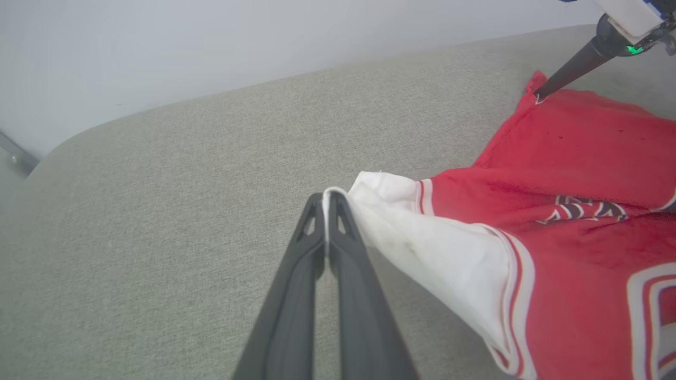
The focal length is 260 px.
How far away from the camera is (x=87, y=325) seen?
0.183 metres

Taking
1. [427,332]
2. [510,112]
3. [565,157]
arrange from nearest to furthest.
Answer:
[427,332], [565,157], [510,112]

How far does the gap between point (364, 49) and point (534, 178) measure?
499mm

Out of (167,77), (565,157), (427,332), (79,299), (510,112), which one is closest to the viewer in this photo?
(427,332)

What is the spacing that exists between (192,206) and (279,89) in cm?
21.3

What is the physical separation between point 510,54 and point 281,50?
16.92 inches

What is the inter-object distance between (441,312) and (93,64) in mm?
712

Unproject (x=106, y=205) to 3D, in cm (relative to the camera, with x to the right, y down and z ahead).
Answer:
(-23.7, 2.4, 25.7)

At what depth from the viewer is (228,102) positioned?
0.369 meters

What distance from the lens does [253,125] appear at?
1.039 ft

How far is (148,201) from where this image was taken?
25.1 cm

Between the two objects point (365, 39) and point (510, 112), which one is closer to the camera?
point (510, 112)

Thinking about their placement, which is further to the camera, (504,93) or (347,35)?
(347,35)

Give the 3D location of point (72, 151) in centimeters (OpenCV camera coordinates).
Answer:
(-36.4, -4.2, 33.8)

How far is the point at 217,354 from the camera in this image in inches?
6.57

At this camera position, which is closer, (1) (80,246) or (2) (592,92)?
(1) (80,246)

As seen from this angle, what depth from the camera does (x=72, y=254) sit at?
224mm

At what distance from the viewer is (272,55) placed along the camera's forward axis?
1.822 ft

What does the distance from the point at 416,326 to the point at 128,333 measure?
8.06 inches

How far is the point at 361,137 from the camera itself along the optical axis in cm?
27.9

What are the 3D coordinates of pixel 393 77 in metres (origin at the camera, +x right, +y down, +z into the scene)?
(0.081, -0.149, 0.364)

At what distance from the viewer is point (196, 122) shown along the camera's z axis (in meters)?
0.340

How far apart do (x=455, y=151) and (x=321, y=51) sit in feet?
1.444
